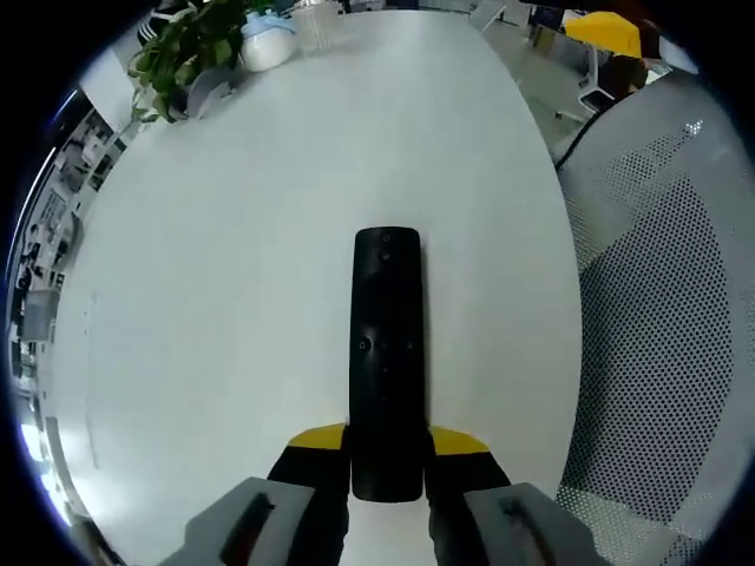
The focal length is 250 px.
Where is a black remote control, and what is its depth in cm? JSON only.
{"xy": [386, 353], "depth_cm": 11.5}
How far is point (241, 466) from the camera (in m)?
0.12
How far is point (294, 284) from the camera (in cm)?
15.3
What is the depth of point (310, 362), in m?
0.14
